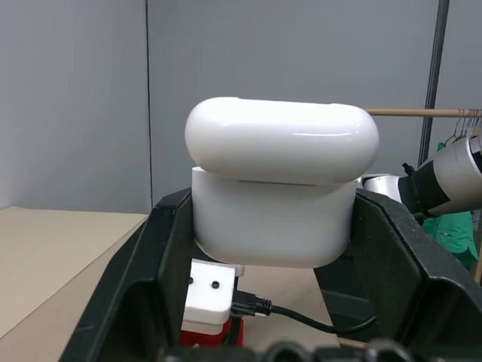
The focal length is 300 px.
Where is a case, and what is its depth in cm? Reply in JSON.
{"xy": [274, 204], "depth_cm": 8.6}
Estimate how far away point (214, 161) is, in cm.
7.6
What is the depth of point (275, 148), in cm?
7.3
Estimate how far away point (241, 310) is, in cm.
22.7
